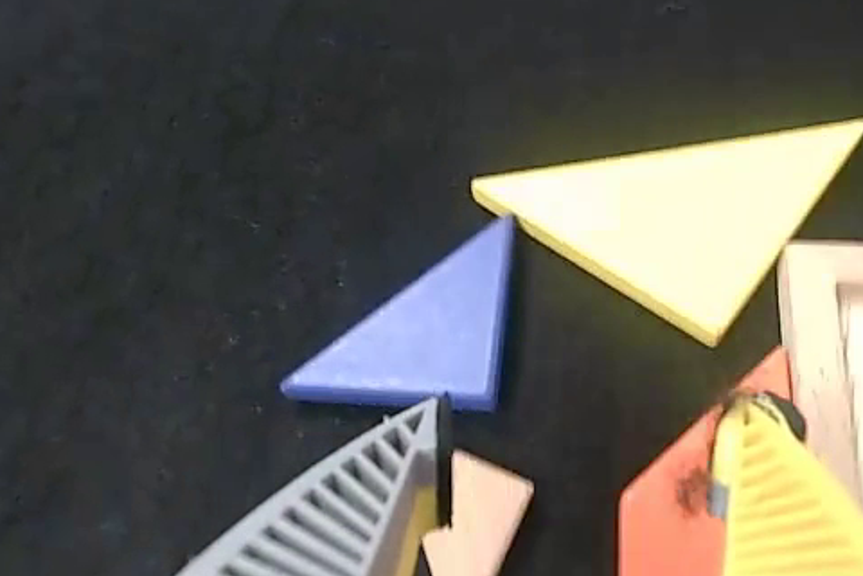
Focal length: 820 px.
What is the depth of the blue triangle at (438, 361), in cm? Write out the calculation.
Physical span: about 3.1 cm
Edges: (391, 299), (475, 409)
Span in the image = sqrt((475 - 391)^2 + (409 - 299)^2) = 138 px
Depth = focal length * physical span / span in the image = 820 * 3.1 / 138 = 18.4 cm
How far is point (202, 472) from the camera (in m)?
0.177
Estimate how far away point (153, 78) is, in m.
0.223
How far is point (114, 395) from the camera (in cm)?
18.6
